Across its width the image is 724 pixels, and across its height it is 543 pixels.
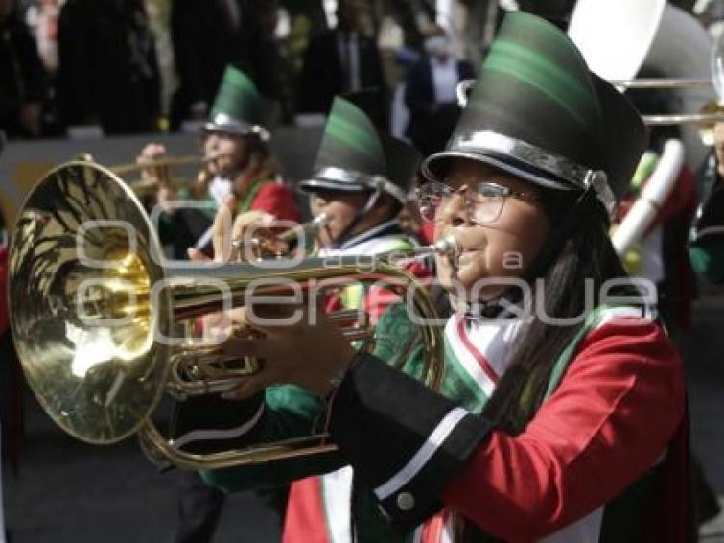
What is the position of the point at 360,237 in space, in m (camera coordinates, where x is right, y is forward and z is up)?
(-0.01, 6.99, 0.10)

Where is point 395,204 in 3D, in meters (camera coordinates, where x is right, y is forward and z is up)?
(0.10, 7.27, 0.20)

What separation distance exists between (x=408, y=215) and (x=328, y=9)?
8.71 metres

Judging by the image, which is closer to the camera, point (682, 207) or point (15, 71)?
point (682, 207)

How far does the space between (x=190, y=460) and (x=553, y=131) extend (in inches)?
27.9

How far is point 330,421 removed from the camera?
328 cm

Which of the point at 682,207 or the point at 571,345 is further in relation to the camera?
the point at 682,207

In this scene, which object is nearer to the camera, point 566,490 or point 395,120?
point 566,490

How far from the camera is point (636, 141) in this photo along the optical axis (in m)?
3.64

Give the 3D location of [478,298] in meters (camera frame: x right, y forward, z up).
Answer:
(0.17, 3.60, -0.04)

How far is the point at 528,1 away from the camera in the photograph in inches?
523

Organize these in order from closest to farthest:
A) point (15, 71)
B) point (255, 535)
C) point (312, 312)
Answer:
point (312, 312), point (255, 535), point (15, 71)

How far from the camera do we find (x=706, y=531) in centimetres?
885

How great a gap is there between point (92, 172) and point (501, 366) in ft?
2.24

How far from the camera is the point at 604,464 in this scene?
331cm

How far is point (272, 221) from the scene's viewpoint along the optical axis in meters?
5.30

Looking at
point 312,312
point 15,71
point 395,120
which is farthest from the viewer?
point 395,120

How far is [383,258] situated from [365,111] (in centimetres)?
400

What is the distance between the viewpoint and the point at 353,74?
14.6 meters

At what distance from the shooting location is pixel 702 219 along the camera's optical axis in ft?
20.0

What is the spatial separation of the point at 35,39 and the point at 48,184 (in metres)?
9.75

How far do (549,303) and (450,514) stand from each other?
0.35m

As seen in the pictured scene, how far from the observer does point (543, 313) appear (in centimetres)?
351
